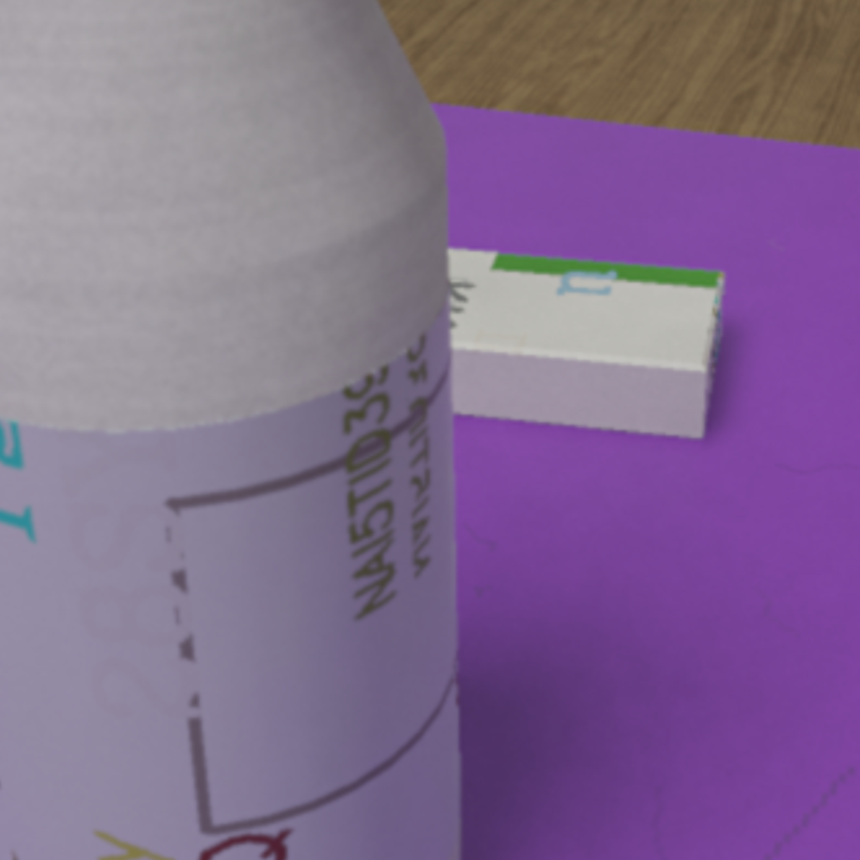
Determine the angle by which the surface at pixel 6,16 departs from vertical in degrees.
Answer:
24
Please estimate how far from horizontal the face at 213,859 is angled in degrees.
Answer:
90
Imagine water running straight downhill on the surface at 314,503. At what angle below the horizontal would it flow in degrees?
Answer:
90
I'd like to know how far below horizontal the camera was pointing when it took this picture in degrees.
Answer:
31
